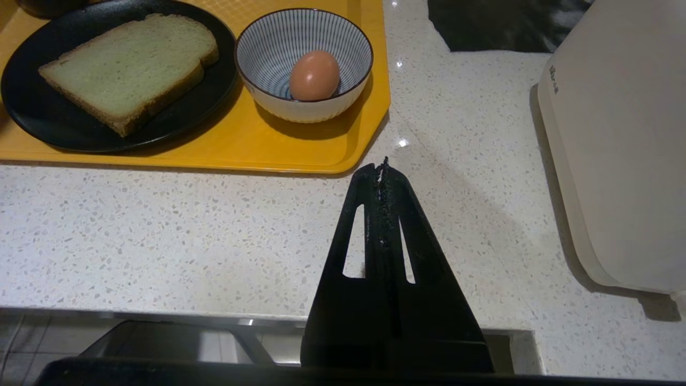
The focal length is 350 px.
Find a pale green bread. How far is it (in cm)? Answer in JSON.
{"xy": [132, 67], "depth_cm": 31.0}
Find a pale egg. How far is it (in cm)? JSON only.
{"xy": [314, 75], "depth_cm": 29.4}
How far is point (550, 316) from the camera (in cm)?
26.1
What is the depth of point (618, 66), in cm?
23.6
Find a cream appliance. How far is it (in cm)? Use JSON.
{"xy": [622, 160], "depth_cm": 22.5}
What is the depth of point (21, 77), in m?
0.309
